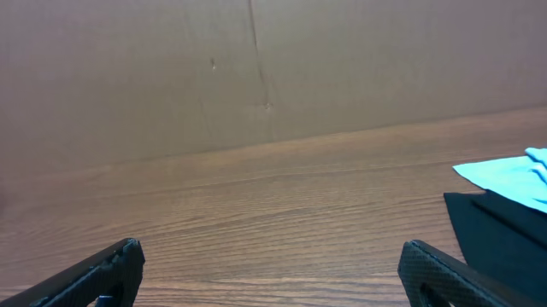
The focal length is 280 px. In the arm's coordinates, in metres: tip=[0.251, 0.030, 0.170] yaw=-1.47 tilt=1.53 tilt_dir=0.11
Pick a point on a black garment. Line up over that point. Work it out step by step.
Black garment: pixel (500, 228)
Where the gripper would land: below the picture
Gap right in the picture: about 0.217 m
Gap up in the picture: about 0.164 m
Picture right, in the arm's axes = (cos(yaw), sin(yaw)) = (cos(-1.47), sin(-1.47)) = (0.101, -0.995)
Picture up, in the arm's axes = (-sin(yaw), cos(yaw)) = (0.995, 0.101)
Move = gap right * picture right + gap up * picture up = 0.217 * (0.101, -0.995) + 0.164 * (0.995, 0.101) = (0.185, -0.199) m
New position = tip + move = (0.251, 0.030) + (0.185, -0.199) = (0.436, -0.169) m
Length of the move = sqrt(0.185^2 + (-0.199)^2) = 0.272 m
Lined up to begin with (within 0.02 m)? 0.272 >= 0.02, so no
